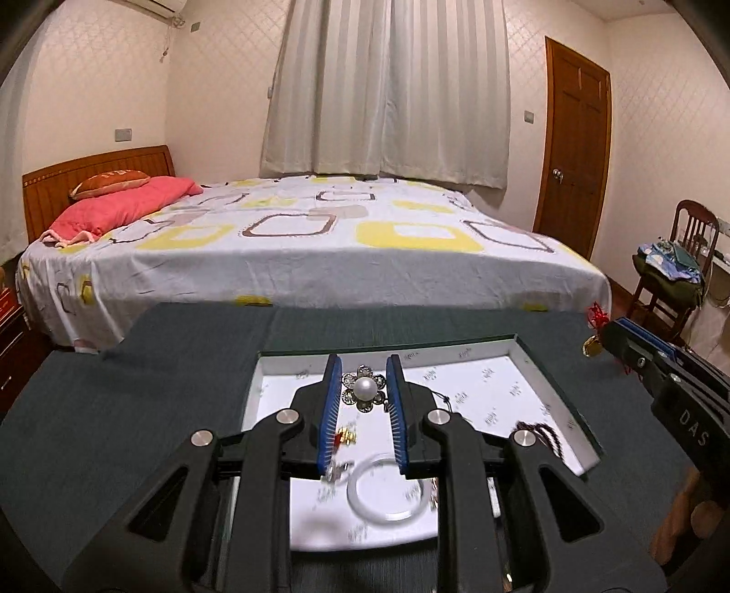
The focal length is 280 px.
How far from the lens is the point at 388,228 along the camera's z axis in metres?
0.62

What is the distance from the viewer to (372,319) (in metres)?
0.46

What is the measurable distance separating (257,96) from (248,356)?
6.274 ft

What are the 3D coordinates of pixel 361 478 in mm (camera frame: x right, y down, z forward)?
(-3, 156, 202)

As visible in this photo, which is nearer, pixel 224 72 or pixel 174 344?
pixel 174 344

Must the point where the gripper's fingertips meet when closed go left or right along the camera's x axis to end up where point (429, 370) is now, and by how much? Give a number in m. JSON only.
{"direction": "right", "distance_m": 0.078}

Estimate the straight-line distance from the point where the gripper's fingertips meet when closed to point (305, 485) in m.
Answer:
0.15

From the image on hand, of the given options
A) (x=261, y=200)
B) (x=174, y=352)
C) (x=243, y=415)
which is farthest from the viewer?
(x=261, y=200)

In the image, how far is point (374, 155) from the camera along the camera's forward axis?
63.79 inches

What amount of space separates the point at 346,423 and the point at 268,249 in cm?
36.0

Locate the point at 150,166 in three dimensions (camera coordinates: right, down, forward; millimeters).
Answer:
(-1502, -904, 1387)

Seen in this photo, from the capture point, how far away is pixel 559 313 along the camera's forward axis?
1.592ft

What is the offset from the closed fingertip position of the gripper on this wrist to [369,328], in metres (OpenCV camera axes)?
(0.008, 0.016, 0.305)

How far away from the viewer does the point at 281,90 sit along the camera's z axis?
1401 millimetres

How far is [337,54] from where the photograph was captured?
127.7 centimetres

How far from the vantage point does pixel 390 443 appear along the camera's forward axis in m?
0.23

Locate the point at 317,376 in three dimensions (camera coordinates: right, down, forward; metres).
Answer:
(-0.054, 0.093, 0.311)

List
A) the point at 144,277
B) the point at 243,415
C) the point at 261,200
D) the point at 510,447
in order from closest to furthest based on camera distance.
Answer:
the point at 510,447 → the point at 243,415 → the point at 144,277 → the point at 261,200

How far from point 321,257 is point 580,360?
46.6 cm

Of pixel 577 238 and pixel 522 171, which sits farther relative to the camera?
pixel 577 238

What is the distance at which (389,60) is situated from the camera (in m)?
1.32

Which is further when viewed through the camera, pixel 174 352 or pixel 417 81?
pixel 417 81

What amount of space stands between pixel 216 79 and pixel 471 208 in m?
1.94

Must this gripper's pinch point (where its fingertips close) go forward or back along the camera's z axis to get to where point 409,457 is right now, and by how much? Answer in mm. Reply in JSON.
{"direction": "back", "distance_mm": 67}

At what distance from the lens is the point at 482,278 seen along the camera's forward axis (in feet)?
1.63

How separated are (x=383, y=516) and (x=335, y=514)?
3.7 cm

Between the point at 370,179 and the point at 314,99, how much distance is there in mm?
670
